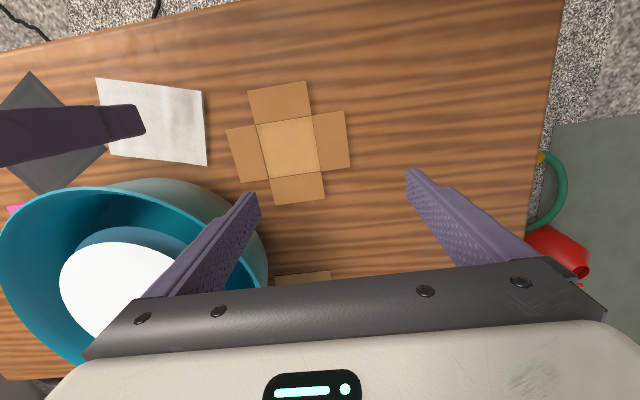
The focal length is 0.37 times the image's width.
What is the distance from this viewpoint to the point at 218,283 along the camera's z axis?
0.134 meters

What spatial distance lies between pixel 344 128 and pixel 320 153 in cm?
6.0

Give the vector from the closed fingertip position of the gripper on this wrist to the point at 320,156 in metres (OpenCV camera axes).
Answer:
(-0.008, -0.074, 0.249)

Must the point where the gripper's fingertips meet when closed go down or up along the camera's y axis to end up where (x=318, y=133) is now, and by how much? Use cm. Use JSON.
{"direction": "up", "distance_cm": 11.1}

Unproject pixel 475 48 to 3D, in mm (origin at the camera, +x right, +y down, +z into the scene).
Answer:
(238, -232, 388)

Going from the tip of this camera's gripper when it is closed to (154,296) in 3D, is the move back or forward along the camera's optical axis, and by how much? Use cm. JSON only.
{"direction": "back", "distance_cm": 10.8}

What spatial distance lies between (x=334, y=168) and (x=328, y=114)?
0.095m

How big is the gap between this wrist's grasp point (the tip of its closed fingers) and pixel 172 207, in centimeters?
25.0

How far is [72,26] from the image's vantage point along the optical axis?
3.526ft

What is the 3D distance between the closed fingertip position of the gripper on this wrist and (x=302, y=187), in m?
0.278

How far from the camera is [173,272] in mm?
115

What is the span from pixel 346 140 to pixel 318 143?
0.049 meters

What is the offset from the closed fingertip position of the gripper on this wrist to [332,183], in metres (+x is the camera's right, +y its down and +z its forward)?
(0.015, -0.027, 0.274)

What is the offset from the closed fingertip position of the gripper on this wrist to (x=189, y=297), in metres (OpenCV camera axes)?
(-0.050, 0.036, -0.127)

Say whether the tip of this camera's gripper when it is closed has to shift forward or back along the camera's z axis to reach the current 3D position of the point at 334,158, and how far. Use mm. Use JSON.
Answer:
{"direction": "forward", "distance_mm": 250}

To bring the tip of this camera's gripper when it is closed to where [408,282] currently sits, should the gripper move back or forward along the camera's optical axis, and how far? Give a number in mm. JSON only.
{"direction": "back", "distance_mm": 136}

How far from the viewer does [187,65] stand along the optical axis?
1.353 feet

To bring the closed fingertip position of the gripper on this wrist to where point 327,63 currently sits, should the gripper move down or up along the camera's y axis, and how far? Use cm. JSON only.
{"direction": "up", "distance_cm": 21.3}

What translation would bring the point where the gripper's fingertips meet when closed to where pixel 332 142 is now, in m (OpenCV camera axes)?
(0.014, -0.097, 0.239)

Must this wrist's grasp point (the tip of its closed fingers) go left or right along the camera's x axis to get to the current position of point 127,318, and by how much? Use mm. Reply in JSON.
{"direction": "left", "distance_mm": 67}
